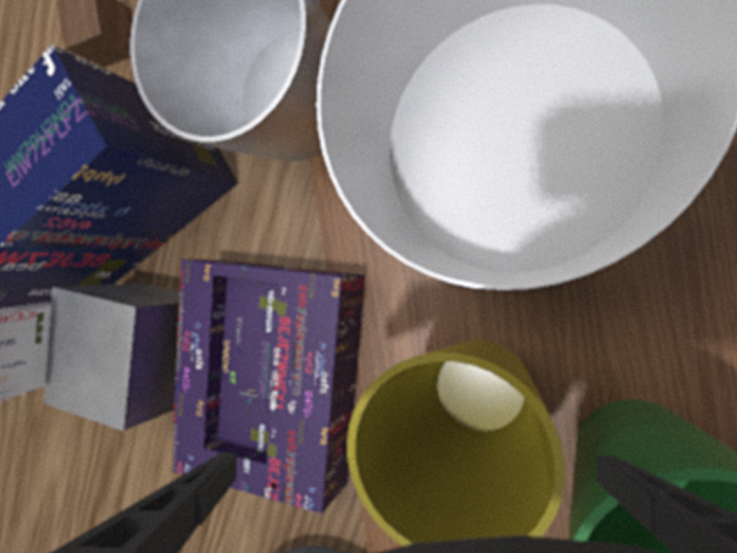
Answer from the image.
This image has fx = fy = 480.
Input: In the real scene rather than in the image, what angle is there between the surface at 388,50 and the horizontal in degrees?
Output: 87°
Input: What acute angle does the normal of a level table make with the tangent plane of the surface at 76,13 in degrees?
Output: 90°
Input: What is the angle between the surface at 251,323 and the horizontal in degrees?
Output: 0°
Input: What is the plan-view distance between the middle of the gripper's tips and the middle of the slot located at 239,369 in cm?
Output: 12.2 cm
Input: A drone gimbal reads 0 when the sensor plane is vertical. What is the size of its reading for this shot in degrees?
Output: 71°
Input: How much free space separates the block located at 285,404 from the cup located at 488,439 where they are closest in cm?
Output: 4.2 cm
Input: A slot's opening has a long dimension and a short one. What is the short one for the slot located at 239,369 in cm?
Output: 4.2 cm
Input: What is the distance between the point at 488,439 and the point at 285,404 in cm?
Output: 10.8 cm
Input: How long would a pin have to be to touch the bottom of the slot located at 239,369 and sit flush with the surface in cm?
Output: 1.4 cm
